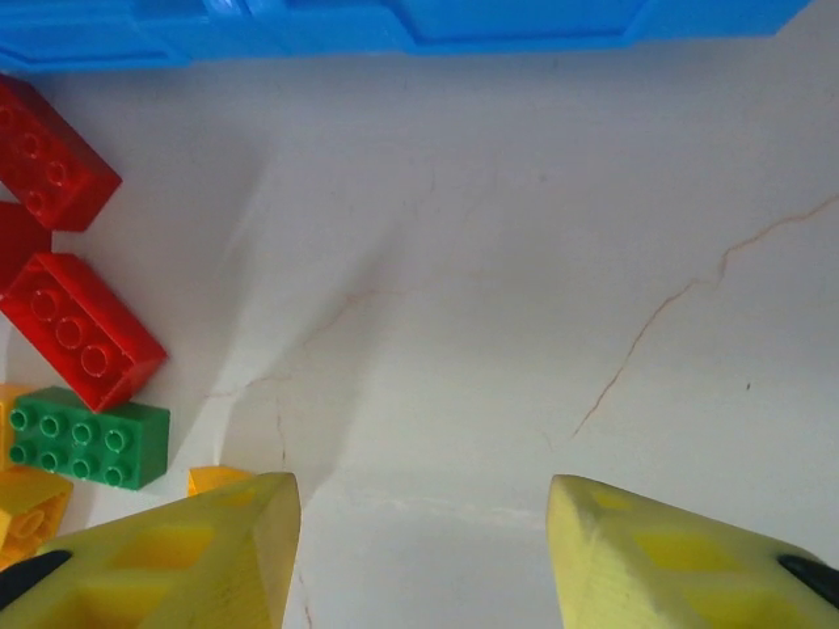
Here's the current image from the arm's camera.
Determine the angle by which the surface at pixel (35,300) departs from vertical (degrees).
83
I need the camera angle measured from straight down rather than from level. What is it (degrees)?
12
